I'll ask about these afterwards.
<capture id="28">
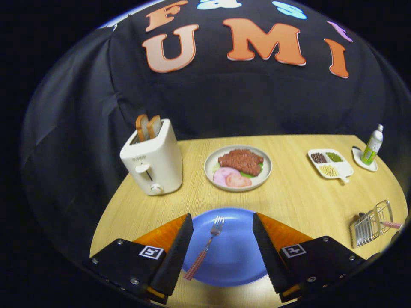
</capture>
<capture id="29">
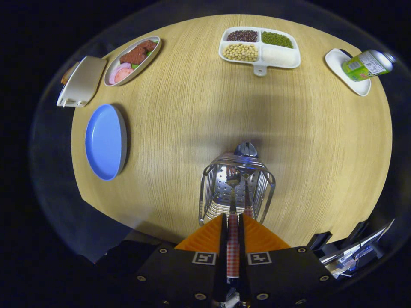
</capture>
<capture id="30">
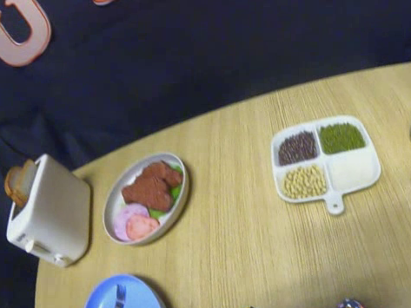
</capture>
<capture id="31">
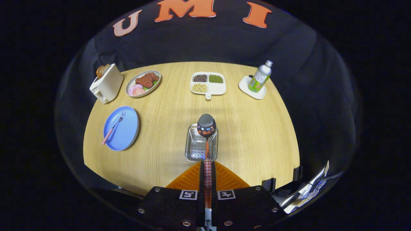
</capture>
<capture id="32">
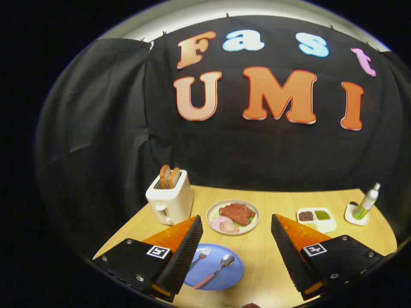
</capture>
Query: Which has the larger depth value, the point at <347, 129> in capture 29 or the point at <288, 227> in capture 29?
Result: point at <288, 227> in capture 29
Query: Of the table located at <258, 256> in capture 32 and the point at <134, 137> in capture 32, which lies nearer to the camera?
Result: table located at <258, 256> in capture 32
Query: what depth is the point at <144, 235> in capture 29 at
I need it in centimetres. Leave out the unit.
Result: 32.4
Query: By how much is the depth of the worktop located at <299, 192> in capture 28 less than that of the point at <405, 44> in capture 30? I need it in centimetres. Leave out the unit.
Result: 21.0
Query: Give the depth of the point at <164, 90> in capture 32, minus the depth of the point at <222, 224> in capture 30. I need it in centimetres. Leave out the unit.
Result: 36.0
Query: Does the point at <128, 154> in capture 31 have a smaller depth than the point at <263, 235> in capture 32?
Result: Yes.
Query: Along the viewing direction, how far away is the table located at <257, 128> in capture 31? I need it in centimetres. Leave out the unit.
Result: 34.9
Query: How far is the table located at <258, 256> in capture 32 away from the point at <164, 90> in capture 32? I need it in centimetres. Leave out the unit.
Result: 101.6
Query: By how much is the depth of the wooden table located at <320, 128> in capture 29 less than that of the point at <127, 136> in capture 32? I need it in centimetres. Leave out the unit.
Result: 66.0
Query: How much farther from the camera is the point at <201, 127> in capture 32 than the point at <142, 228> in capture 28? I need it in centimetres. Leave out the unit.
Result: 48.3
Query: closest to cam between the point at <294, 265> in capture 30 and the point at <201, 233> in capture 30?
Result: point at <294, 265> in capture 30
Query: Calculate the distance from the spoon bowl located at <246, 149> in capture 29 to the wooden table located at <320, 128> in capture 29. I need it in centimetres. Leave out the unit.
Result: 13.6
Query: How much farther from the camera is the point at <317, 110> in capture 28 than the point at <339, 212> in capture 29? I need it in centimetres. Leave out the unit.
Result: 33.4
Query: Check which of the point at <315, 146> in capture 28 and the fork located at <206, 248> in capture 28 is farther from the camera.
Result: point at <315, 146> in capture 28
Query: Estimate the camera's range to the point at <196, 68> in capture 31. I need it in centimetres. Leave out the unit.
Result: 50.5
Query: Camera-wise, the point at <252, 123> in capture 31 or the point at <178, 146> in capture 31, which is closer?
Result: point at <178, 146> in capture 31
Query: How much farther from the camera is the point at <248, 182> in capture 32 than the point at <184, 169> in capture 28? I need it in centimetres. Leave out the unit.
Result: 28.9
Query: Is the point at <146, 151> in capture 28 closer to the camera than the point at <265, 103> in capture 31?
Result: Yes.
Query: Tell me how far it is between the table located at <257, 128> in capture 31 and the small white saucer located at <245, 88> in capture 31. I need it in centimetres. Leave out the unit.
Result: 20.8
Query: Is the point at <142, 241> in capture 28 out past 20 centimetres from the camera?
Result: No.
